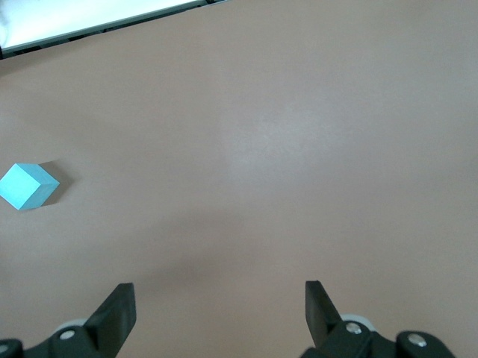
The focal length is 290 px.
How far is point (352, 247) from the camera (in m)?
0.590
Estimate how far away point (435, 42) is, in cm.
57.8
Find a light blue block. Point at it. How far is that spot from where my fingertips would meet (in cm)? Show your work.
Where the fingertips would meet: at (221, 285), depth ≈ 16.4 cm
Light blue block: at (27, 186), depth ≈ 51.0 cm
Ahead = object depth - fingertip depth = 51.0 - 16.4 = 34.6 cm
Right of the fingertips ≈ -37.0 cm
Down from the fingertips ≈ -4.9 cm
Distance = √(ahead² + right² + down²) = √(34.6² + (-37.0)² + (-4.9)²) = 50.9 cm
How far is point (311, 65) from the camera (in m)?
0.575
